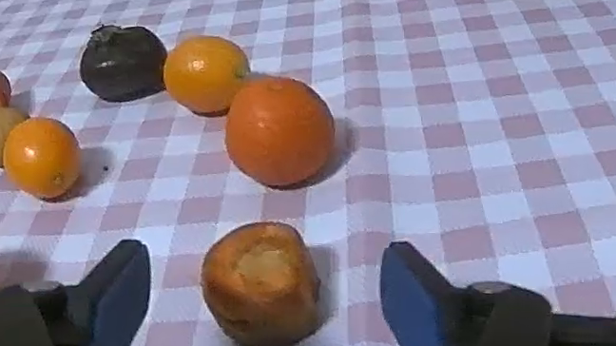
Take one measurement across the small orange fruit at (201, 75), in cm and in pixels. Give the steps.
Physical size ≈ 3.2 cm
Opposite edges: (183, 104), (224, 40)
Apparent size = sqrt((224 - 183)^2 + (104 - 40)^2) = 76 px
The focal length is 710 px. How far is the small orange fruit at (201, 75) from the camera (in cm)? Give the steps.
Depth = focal length * physical size / apparent size = 710 * 3.2 / 76 = 29.9 cm
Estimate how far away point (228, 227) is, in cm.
23.4
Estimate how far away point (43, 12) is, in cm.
46.0
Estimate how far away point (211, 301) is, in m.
0.182
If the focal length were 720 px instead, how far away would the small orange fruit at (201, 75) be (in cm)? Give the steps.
Depth = focal length * physical size / apparent size = 720 * 3.2 / 76 = 30.3 cm
